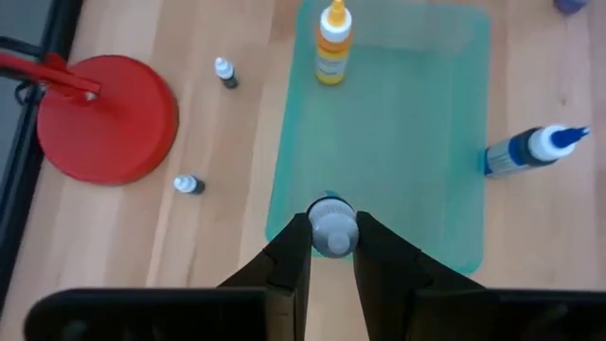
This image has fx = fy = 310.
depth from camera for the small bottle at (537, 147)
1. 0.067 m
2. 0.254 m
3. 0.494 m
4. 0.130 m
2
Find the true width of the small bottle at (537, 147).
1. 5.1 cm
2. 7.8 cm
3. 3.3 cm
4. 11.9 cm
3
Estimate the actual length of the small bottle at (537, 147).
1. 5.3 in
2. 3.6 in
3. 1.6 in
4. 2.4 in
2
